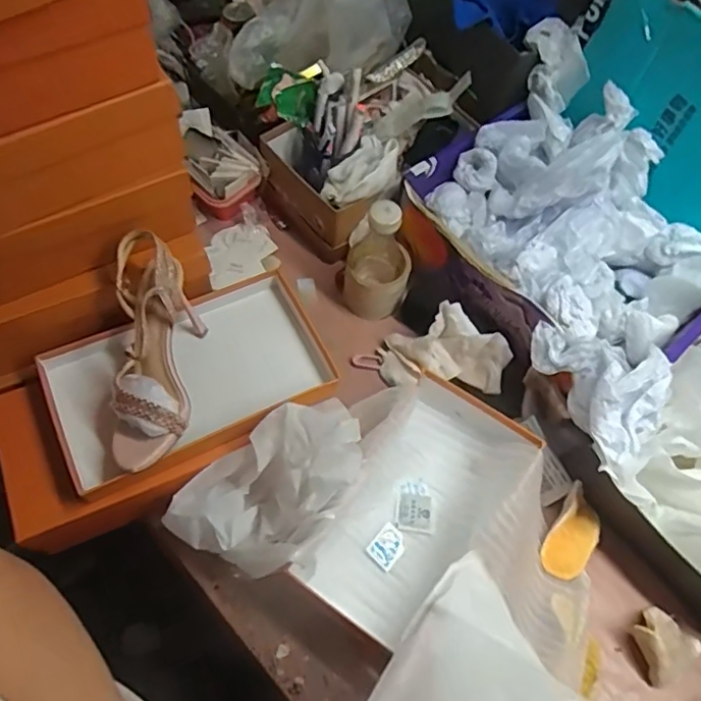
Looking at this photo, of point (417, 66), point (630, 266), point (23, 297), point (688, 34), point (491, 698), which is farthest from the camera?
point (417, 66)

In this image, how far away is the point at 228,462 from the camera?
624 millimetres

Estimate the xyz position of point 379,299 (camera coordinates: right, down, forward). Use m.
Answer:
(0.040, -0.071, 0.786)

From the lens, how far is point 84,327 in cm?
63.7

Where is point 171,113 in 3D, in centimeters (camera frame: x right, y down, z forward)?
(-16.9, -22.3, 53.8)

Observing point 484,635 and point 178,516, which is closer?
point 484,635

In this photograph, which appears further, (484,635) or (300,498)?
(300,498)

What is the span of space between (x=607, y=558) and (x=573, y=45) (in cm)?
67.8

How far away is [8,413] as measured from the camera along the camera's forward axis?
2.048ft

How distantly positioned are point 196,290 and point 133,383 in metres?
0.142

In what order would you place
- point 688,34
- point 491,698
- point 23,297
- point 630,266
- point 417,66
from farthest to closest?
point 417,66 → point 630,266 → point 688,34 → point 23,297 → point 491,698

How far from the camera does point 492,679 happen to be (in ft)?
1.221

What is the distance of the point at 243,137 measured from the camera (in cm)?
87.9

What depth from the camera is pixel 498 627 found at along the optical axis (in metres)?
0.403

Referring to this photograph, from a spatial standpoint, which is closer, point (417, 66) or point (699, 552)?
point (699, 552)

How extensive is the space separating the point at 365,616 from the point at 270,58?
76.4 centimetres

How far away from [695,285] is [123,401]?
2.300 ft

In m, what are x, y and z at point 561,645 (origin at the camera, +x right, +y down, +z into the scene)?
(0.221, 0.308, 0.595)

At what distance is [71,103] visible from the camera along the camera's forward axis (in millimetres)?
474

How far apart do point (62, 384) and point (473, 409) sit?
1.597 feet

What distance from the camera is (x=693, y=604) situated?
669 mm

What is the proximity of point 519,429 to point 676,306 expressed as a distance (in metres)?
0.276

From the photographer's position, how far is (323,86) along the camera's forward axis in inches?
33.04
